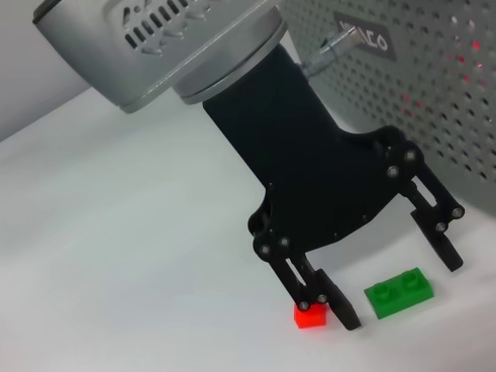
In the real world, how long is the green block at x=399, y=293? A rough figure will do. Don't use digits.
Thirty-one millimetres
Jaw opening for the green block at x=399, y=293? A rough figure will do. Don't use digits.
Eighteen millimetres
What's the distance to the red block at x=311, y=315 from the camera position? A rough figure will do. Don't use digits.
Three hundred forty millimetres
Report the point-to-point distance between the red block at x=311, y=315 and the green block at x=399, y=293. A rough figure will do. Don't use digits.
Forty-eight millimetres
